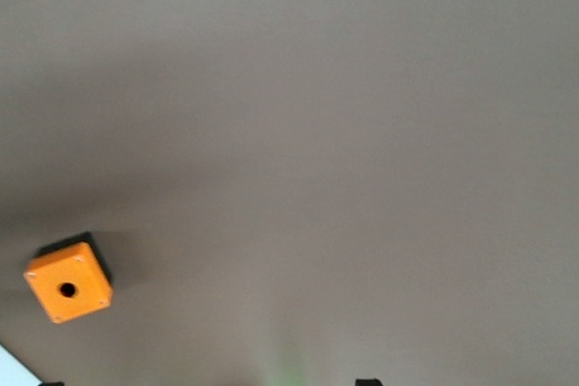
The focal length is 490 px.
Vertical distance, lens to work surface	576 millimeters
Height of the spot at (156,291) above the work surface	0 millimeters
